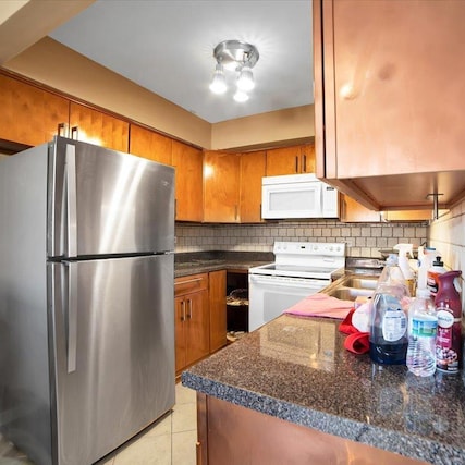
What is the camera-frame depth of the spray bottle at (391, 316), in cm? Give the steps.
Edge pixels: (391, 254), (391, 365)
Physical size across the line of sight ≈ 28.9 cm
Apparent size = 365 − 254 = 111 px
Focal length ≈ 280 px
Distance = focal length × physical size / apparent size = 280 × 28.9 / 111 = 72.9 cm
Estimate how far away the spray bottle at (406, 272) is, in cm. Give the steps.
Edge pixels: (406, 243), (410, 295)
Physical size across the line of sight ≈ 24.4 cm
Apparent size = √((410 − 406)² + (295 − 243)²) = 52 px
Distance = focal length × physical size / apparent size = 280 × 24.4 / 52 = 131.4 cm
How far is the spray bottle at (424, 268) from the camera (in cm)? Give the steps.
Edge pixels: (428, 247), (423, 289)
Physical size across the line of sight ≈ 12.7 cm
Apparent size = √((428 − 423)² + (289 − 247)²) = 42 px
Distance = focal length × physical size / apparent size = 280 × 12.7 / 42 = 84.7 cm
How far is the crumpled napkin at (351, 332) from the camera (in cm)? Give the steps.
Edge pixels: (361, 304), (363, 354)
Physical size across the line of sight ≈ 15.5 cm
Apparent size = √((363 − 361)² + (354 − 304)²) = 50 px
Distance = focal length × physical size / apparent size = 280 × 15.5 / 50 = 86.8 cm
